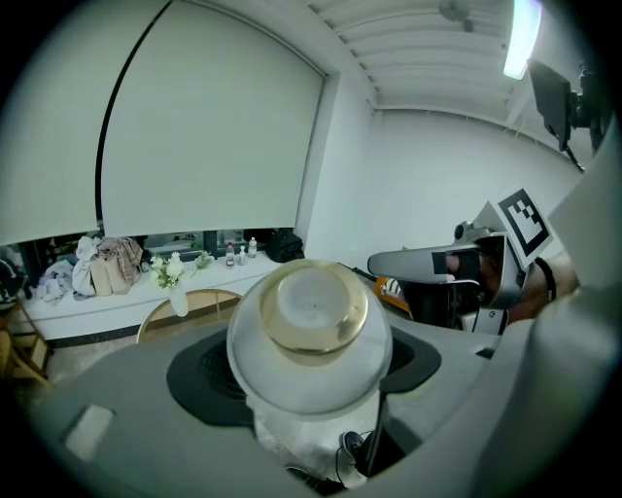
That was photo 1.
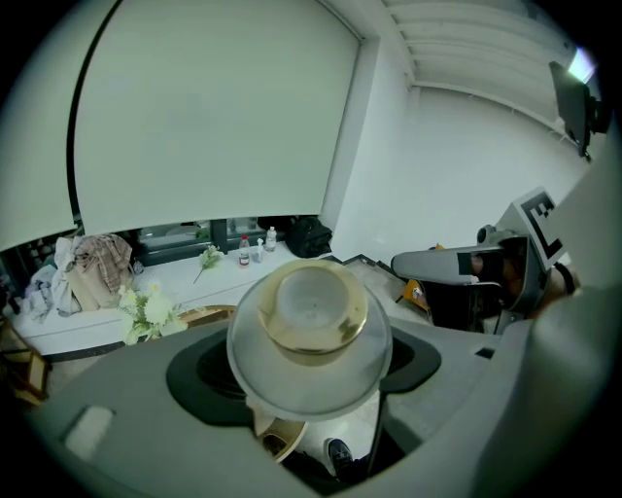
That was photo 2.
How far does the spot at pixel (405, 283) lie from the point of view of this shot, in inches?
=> 72.5 in
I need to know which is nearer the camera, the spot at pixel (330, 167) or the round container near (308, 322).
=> the round container near (308, 322)
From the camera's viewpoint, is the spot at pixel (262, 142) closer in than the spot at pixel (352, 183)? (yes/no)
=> yes
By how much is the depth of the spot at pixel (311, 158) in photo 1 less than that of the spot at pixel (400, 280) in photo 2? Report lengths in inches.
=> 16.3 in
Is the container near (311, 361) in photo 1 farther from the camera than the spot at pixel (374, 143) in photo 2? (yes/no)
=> no
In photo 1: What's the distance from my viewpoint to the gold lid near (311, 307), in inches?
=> 2.7 in
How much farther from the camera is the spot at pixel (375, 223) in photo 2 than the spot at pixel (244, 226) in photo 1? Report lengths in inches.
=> 28.8 in
